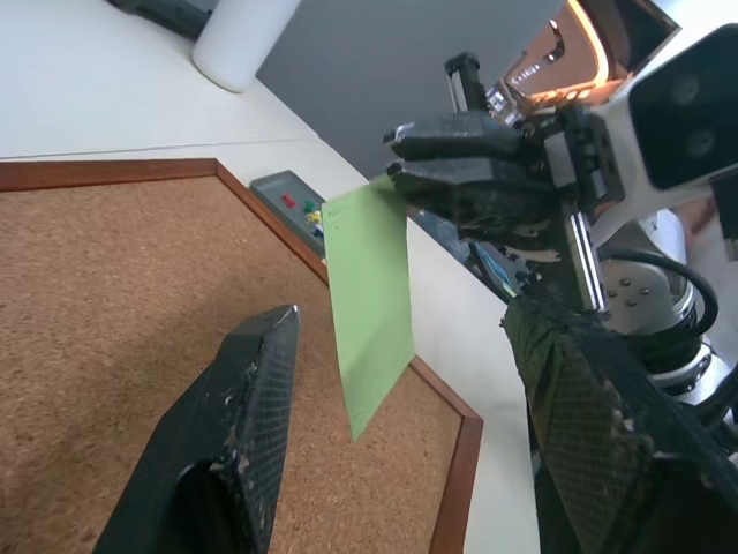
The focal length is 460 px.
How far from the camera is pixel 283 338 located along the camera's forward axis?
89 millimetres

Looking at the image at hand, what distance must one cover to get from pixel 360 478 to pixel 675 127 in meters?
0.19

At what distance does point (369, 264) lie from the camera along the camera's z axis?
13.4 centimetres

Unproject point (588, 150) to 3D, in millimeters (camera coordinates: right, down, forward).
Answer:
(75, -45, 154)

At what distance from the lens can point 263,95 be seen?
63.3cm

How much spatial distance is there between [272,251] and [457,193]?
0.704 feet

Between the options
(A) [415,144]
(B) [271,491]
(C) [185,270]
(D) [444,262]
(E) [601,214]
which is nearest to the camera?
(B) [271,491]

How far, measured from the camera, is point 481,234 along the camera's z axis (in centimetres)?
16.2

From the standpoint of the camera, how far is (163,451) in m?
0.06

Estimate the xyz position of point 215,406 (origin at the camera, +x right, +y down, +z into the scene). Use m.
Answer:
(-0.022, 0.018, 0.065)

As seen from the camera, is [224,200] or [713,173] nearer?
[713,173]

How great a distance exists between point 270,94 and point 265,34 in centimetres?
13.9

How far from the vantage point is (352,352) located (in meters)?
0.13

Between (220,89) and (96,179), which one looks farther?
(220,89)

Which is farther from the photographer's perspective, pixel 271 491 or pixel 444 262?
pixel 444 262

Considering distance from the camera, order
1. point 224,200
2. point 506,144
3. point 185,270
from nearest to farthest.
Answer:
point 506,144
point 185,270
point 224,200

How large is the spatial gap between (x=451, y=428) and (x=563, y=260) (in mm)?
179

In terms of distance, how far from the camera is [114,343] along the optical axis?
0.608ft

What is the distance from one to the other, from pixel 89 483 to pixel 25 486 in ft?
0.06

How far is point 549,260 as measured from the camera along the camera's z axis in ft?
0.62

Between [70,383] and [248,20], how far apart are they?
1.559 ft

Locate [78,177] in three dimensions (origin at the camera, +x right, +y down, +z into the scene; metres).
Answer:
(-0.154, -0.056, 0.239)

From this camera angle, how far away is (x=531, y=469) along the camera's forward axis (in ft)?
1.21
